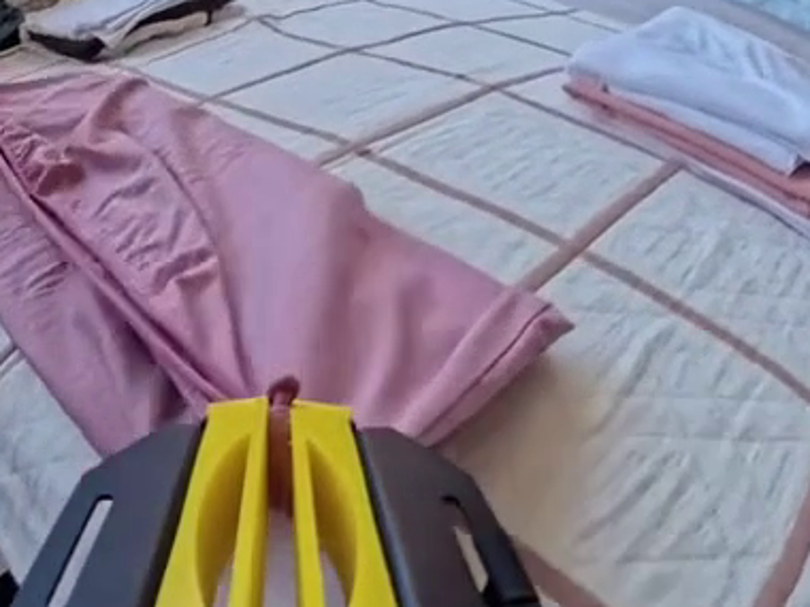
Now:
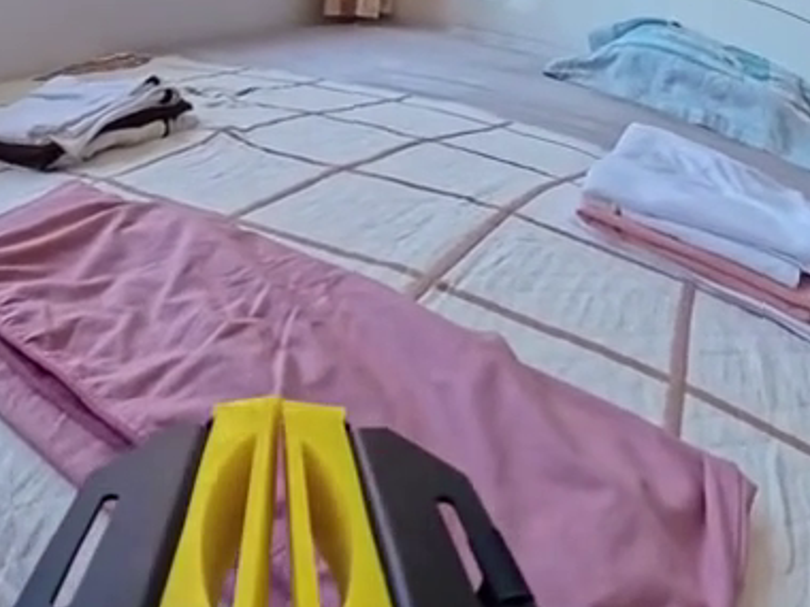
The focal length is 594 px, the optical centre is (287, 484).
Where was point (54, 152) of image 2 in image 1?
[96, 45]
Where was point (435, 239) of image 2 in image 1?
[391, 111]
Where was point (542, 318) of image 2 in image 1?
[453, 182]
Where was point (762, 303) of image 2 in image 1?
[757, 191]
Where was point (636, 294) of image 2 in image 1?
[589, 166]
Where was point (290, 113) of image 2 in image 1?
[339, 0]
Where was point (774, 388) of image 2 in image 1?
[716, 270]
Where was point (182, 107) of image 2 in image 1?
out of view
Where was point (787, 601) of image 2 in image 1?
[567, 465]
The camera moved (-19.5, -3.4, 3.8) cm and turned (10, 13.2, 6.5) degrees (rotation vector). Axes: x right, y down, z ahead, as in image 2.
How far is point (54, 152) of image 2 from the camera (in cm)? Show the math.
Same point in image 1: (96, 45)
Lens distortion: too large to triangulate
Depth by eye ~ 65.1 cm
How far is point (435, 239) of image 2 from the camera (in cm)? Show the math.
Same point in image 1: (391, 111)
Lens distortion: too large to triangulate
Depth by eye ~ 51.4 cm
